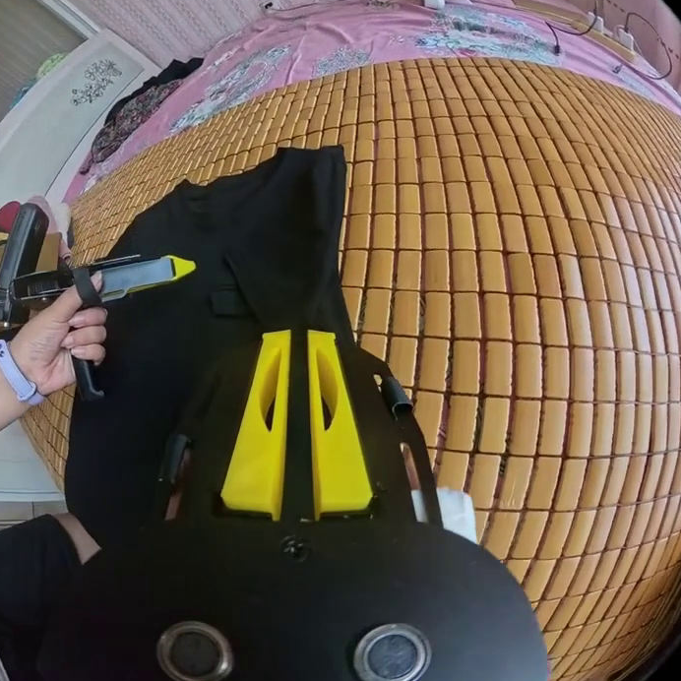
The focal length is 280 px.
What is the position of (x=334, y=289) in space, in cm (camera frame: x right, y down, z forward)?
(-0.5, -4.2, 23.0)

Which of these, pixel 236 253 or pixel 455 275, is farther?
pixel 236 253

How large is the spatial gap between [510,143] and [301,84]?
1.237 feet

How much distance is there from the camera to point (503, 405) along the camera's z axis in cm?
17.7

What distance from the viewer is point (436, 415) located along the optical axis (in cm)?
18.9

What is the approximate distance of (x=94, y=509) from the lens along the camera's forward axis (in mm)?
239

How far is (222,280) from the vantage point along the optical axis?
272 mm

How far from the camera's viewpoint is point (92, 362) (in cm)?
19.1

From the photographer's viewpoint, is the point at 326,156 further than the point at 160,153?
No

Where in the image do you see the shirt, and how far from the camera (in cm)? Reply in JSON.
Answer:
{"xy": [246, 245], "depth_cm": 27.9}

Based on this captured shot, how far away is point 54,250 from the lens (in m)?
0.39

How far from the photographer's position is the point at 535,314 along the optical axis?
18.6 cm

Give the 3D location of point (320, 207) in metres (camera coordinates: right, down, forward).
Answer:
(-0.017, -0.131, 0.254)

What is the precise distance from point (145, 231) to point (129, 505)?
15.62 inches

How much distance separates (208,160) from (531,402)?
525 mm

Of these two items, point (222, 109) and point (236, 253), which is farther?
point (222, 109)

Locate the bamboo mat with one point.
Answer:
(560, 245)

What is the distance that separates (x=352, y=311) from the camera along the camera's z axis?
0.23m

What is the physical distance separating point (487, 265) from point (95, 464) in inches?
19.82
